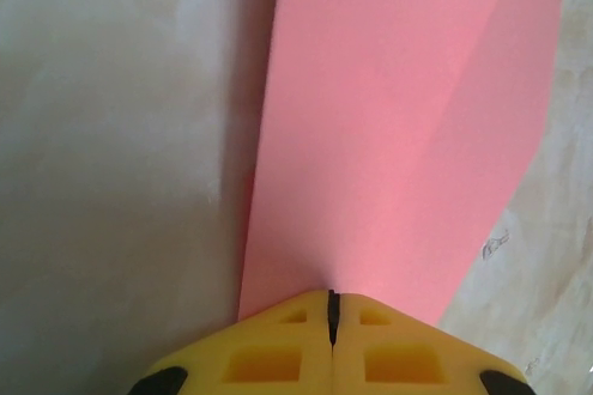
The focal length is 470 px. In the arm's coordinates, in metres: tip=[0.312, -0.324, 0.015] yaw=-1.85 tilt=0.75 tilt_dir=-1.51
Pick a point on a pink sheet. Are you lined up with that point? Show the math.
Pink sheet: at (421, 72)
Where the gripper would land if it went straight down: (323, 313)
Gap right in the picture: about 0.024 m
Gap up in the picture: about 0.047 m
Picture right, in the arm's axes = (cos(yaw), sin(yaw)) = (cos(-1.85), sin(-1.85)) = (-0.276, -0.961)
Picture up, in the arm's axes = (-sin(yaw), cos(yaw)) = (0.961, -0.276)
Move = gap right * picture right + gap up * picture up = 0.024 * (-0.276, -0.961) + 0.047 * (0.961, -0.276) = (0.039, -0.036) m
Goal = tip + move = (0.312, -0.324) + (0.039, -0.036) = (0.351, -0.360) m
Length of the move = sqrt(0.039^2 + (-0.036)^2) = 0.053 m
Lined up (within 0.02 m)? 0.053 >= 0.02, so no
